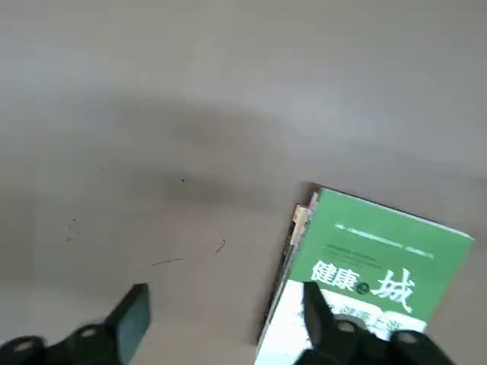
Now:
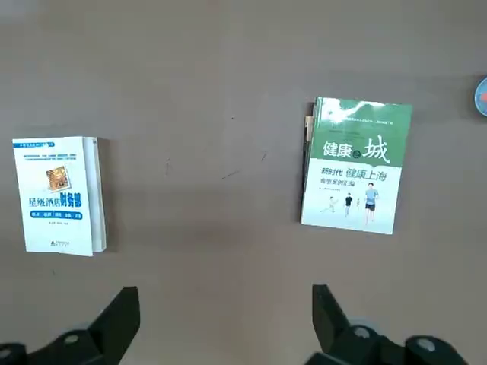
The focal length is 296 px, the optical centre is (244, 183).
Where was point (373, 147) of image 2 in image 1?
[391, 283]
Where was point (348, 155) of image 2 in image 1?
[350, 287]
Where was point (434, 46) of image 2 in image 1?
out of view
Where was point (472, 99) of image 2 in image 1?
out of view
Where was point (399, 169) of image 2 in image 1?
[423, 324]
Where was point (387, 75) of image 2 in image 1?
[442, 169]
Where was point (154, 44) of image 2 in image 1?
[72, 32]
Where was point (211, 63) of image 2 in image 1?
[164, 86]
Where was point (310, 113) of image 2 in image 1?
[306, 204]
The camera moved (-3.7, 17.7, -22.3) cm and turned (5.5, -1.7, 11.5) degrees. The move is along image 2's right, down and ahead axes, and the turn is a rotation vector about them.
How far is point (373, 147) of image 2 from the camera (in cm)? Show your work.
In image 1: (391, 283)
Lens distortion: small
Without the rotation = (391, 283) rotated by (-5.5, 1.7, -11.5) degrees = (428, 283)
Disparity in y = 283 - 147 = 136 px
Pixels from centre = 283 - 183 = 100 px
Depth = (focal length * move down - pixels from centre * move ahead) / disparity = (296 * 17.7 - 100 * (-22.3)) / 136 = (5239.2 - (-2230)) / 136 = 7469.2 / 136 = 54.9 cm
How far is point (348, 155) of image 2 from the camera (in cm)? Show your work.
In image 1: (350, 287)
Lens distortion: small
Without the rotation = (350, 287) rotated by (-5.5, 1.7, -11.5) degrees = (387, 296)
Disparity in y = 296 - 155 = 141 px
Pixels from centre = 296 - 183 = 113 px
Depth = (focal length * move down - pixels from centre * move ahead) / disparity = (296 * 17.7 - 113 * (-22.3)) / 141 = (5239.2 - (-2519.9)) / 141 = 7759.1 / 141 = 55.0 cm
